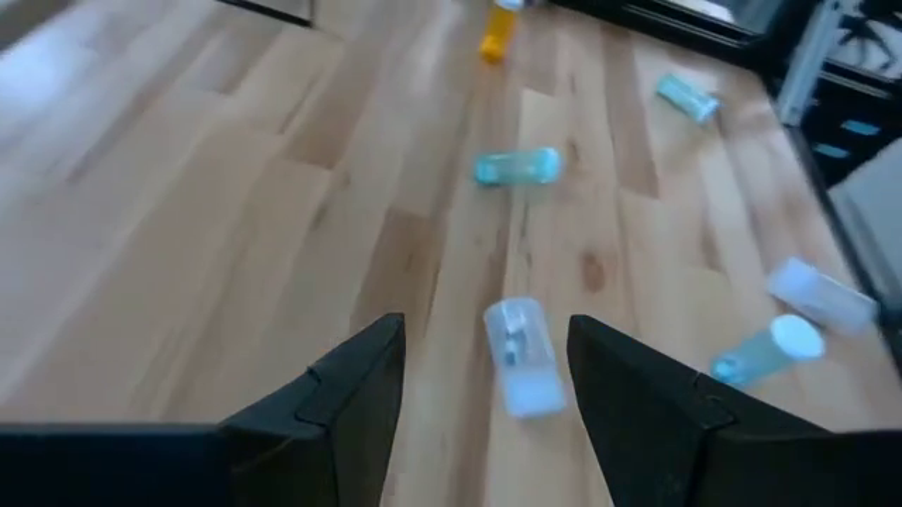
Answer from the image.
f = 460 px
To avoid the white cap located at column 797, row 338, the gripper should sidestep left.
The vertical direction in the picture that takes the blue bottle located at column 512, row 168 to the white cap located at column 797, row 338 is down.
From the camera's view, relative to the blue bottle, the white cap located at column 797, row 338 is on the right.
